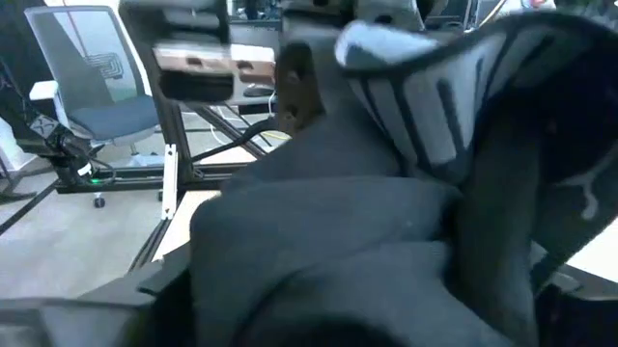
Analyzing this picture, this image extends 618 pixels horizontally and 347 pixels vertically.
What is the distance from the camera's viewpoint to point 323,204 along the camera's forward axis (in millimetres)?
68

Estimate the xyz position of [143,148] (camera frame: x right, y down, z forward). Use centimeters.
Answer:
(-134.7, -20.4, 244.9)

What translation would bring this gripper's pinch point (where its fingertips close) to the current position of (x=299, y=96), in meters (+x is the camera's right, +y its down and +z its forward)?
(-0.017, -0.050, 0.017)

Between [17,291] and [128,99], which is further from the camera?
[128,99]

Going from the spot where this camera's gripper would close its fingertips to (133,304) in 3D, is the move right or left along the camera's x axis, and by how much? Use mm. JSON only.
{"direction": "left", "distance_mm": 42}

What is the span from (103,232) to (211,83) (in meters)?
2.226

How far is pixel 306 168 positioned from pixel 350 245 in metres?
0.023

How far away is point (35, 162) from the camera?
257.0 cm

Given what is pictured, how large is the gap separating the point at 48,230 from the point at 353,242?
2.541 meters

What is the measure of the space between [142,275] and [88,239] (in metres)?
2.281

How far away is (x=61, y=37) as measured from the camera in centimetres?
204.8

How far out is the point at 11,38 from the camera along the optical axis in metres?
1.935

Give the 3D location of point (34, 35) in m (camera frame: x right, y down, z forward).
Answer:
(-1.819, -0.906, 2.011)

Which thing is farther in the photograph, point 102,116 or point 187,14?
point 102,116

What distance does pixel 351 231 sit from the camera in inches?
2.58

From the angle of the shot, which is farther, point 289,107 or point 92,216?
point 92,216

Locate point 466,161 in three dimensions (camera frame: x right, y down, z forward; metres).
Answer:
(0.038, -0.003, 0.079)

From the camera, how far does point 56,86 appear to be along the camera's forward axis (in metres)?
1.912

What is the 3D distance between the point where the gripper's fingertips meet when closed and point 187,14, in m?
0.094

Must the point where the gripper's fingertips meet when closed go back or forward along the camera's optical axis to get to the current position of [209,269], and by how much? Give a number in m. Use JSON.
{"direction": "back", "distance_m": 0.044}

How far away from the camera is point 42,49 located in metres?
2.000

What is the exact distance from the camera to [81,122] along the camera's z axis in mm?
2052

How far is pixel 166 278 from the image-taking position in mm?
66

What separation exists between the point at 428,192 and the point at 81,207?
2.662m

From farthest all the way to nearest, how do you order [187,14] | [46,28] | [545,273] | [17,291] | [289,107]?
[46,28] → [17,291] → [289,107] → [187,14] → [545,273]

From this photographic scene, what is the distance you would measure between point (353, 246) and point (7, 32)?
280.7cm

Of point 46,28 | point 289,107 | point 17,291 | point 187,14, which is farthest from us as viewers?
point 46,28
